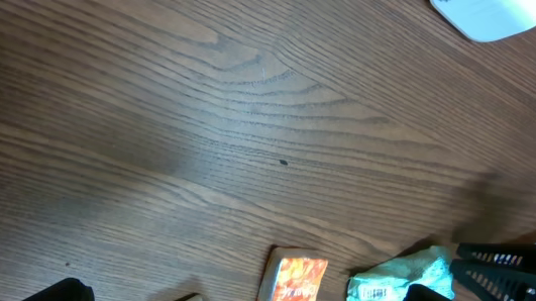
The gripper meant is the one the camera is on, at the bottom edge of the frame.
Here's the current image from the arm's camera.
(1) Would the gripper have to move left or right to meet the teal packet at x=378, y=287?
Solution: Compared with the jaws, the teal packet at x=378, y=287 is off to the right.
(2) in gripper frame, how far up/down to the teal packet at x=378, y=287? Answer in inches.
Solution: The up/down move of the end effector in its own frame that lines it up with the teal packet at x=378, y=287 is 6.9 in down.
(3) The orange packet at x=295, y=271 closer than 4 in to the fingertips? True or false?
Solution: False
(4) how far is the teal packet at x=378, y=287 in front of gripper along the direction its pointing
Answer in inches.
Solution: Projected onto the approach axis, the distance from the fingertips to the teal packet at x=378, y=287 comes to 7.4 in.
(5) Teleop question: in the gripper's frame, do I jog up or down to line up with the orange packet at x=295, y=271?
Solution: To aim directly at the orange packet at x=295, y=271, the end effector must shift, in its own frame, down.
